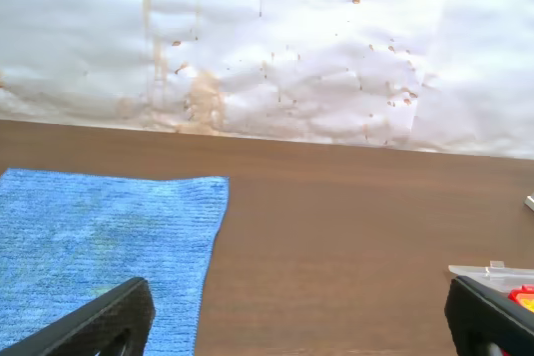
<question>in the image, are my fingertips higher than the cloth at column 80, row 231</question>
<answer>no</answer>
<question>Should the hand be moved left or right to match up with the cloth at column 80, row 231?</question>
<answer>left</answer>
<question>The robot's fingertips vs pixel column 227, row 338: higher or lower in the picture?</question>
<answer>higher</answer>
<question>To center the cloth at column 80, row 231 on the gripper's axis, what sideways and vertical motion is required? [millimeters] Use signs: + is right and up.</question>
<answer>-242, -133</answer>
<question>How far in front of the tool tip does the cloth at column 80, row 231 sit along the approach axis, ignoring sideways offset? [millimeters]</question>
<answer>198</answer>
